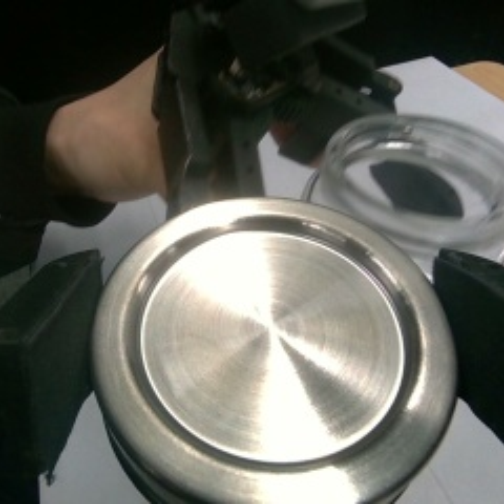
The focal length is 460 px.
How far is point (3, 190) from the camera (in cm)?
23.9
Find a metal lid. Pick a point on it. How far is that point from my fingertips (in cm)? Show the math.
Where the fingertips would meet: at (262, 278), depth: about 11.2 cm
Metal lid: at (274, 360), depth: about 7.9 cm
Ahead = object depth - fingertip depth = 7.9 - 11.2 = -3.3 cm
Right of the fingertips: about -0.1 cm
Down from the fingertips: about 1.2 cm
Straight-line distance = sqrt(ahead^2 + right^2 + down^2) = sqrt((-3.3)^2 + (-0.1)^2 + 1.2^2) = 3.5 cm
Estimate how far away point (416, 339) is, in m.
0.081
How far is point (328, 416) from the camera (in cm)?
7.4
